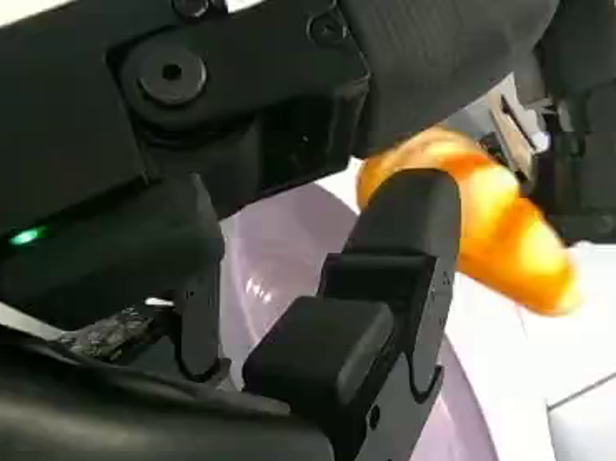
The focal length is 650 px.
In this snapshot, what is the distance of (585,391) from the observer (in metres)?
0.553

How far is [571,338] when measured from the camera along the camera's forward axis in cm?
60.7

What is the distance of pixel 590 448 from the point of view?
51.2cm

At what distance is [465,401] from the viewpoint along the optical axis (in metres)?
0.347

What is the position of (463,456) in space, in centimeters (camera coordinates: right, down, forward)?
(8.1, 11.9, 32.8)

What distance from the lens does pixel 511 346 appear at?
0.583m

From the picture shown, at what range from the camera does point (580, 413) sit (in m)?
0.542

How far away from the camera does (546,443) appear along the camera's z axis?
0.514 metres

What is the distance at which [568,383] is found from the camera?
57.1 centimetres

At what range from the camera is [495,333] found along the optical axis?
56.7cm
